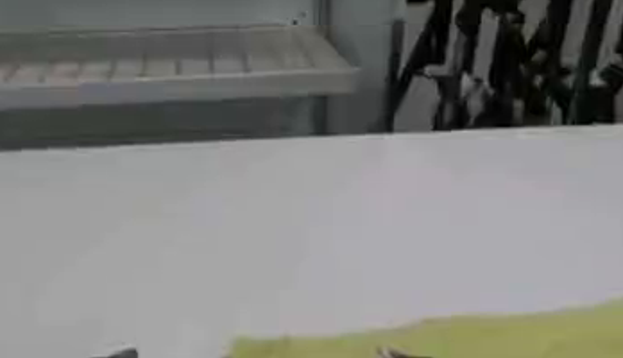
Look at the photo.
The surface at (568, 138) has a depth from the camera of 22.8 in.
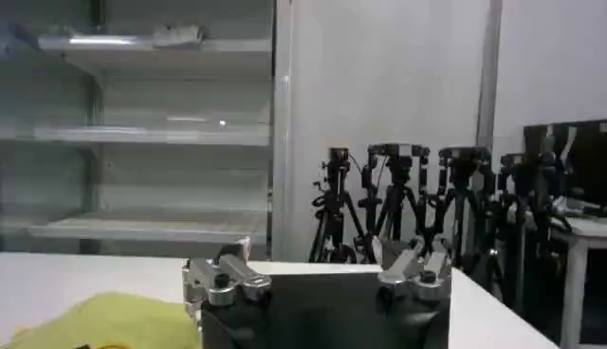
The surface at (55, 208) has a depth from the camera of 51.5 in.
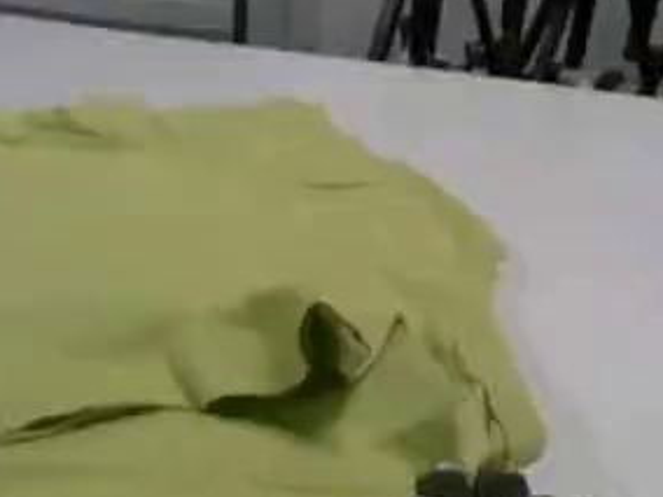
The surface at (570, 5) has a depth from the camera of 49.6 in.
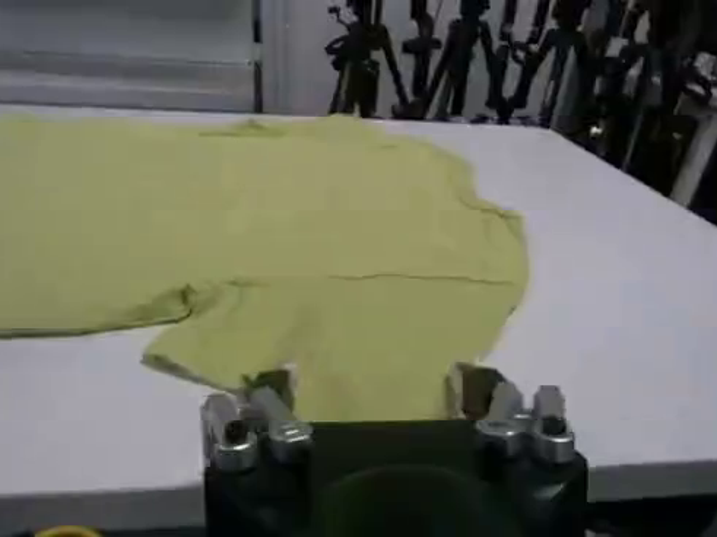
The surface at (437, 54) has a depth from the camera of 48.6 in.
